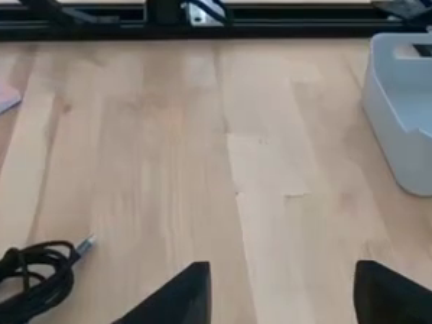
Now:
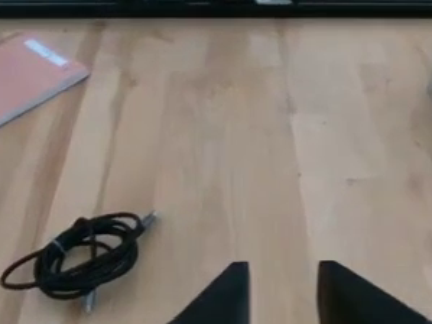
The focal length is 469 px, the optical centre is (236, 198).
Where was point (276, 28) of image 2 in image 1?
[212, 49]
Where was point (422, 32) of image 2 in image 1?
[352, 51]
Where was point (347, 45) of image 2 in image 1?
[281, 65]
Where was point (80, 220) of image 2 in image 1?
[11, 251]
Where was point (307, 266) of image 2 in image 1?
[247, 286]
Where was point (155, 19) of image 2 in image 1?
[89, 41]
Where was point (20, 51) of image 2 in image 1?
out of view
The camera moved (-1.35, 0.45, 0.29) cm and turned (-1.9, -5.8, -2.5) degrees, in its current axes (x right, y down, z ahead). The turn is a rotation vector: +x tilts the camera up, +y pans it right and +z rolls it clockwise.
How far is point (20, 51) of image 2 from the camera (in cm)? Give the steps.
Match in image 1: out of view, so can't triangulate
Depth ~ 56.2 cm
